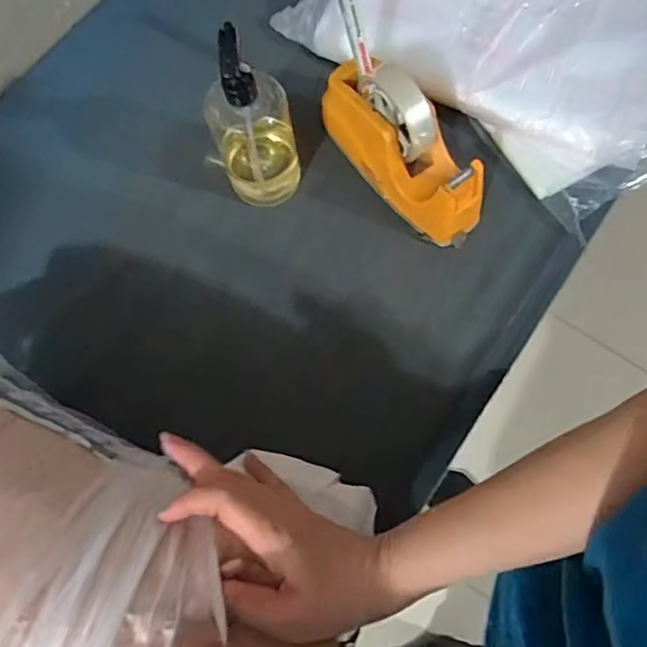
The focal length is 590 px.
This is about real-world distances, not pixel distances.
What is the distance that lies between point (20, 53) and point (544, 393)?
3.917ft

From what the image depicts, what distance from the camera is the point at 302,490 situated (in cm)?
45.4

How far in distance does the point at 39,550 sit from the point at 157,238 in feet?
1.038

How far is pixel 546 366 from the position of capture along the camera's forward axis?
133.8cm

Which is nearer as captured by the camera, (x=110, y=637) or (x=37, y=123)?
(x=110, y=637)

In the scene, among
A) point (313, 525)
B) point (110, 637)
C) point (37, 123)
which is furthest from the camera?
point (37, 123)

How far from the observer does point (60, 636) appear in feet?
1.119

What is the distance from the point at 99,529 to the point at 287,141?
1.261 feet

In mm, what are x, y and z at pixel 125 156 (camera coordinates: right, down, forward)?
(-208, -177, 623)

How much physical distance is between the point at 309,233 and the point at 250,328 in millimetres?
110

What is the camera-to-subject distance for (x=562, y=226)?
56.1 centimetres

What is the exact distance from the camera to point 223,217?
1.927 ft

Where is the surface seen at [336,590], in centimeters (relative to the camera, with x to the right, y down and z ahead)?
(0.8, 15.5, 35.4)

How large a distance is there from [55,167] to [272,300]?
10.86 inches

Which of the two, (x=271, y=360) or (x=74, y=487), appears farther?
(x=271, y=360)

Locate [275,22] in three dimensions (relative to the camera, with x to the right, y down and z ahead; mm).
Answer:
(-54, -339, 642)

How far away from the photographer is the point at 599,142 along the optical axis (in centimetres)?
53.4

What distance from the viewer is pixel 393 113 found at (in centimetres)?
51.2

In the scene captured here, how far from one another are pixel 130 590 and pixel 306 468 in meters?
0.161

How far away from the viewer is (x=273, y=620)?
356mm

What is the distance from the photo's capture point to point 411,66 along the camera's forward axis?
588 millimetres

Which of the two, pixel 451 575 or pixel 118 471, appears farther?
pixel 118 471

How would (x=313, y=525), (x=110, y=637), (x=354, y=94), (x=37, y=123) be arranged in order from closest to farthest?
1. (x=110, y=637)
2. (x=313, y=525)
3. (x=354, y=94)
4. (x=37, y=123)
